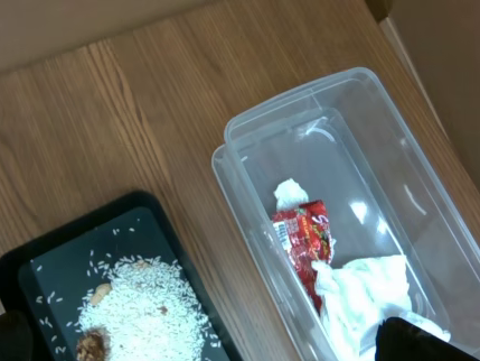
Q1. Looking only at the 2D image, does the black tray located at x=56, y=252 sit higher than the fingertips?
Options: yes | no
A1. yes

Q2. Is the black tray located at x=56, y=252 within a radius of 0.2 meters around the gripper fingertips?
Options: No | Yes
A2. No

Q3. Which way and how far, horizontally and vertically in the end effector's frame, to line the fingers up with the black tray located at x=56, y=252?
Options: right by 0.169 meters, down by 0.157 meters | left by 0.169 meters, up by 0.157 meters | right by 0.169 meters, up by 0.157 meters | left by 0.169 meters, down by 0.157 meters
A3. left by 0.169 meters, down by 0.157 meters

